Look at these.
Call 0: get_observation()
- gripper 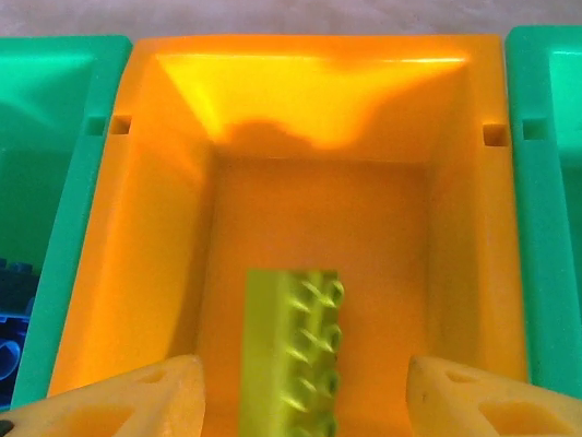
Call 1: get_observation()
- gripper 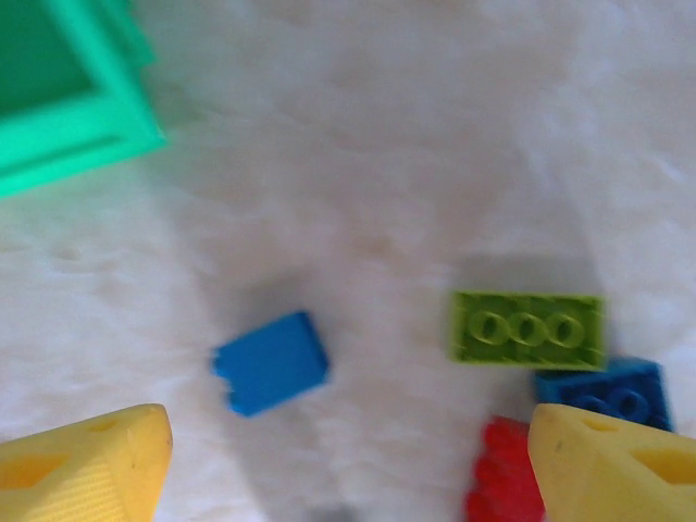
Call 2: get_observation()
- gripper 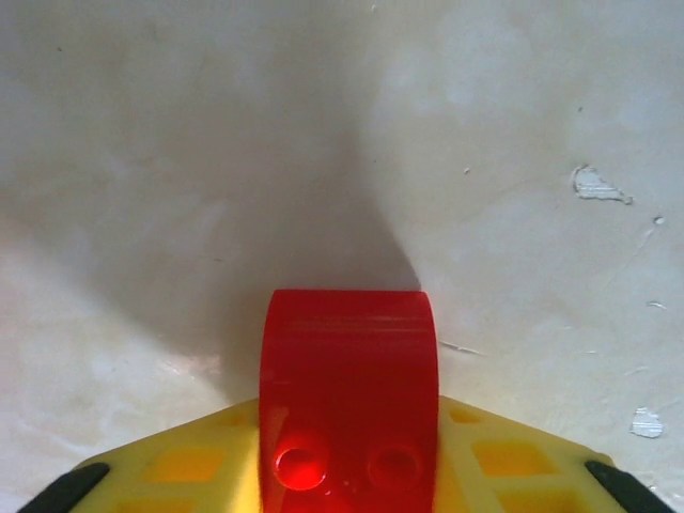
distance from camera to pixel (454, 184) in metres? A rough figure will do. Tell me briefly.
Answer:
I'd say 0.08 metres.
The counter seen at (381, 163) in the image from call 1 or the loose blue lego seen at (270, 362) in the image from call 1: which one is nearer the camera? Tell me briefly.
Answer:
The loose blue lego is the nearer one.
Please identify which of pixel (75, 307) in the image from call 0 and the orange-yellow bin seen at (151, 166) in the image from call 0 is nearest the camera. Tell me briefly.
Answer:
Pixel (75, 307) in the image from call 0 is in front.
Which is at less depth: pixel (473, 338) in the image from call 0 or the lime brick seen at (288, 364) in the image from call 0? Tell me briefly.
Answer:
Pixel (473, 338) in the image from call 0, I think.
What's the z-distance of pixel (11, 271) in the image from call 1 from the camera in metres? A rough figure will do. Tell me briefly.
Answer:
0.21 metres, roughly.
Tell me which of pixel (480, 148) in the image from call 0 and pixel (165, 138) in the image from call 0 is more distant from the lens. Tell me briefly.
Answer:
pixel (165, 138) in the image from call 0
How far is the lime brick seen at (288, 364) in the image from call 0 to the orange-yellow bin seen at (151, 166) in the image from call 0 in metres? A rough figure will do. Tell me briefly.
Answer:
Close to 0.08 metres.
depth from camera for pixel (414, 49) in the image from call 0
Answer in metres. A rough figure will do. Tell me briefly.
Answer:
0.13 metres or so.
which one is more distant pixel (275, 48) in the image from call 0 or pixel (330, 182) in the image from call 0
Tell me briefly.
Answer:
Pixel (330, 182) in the image from call 0.
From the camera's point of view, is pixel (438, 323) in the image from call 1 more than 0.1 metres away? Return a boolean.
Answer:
true
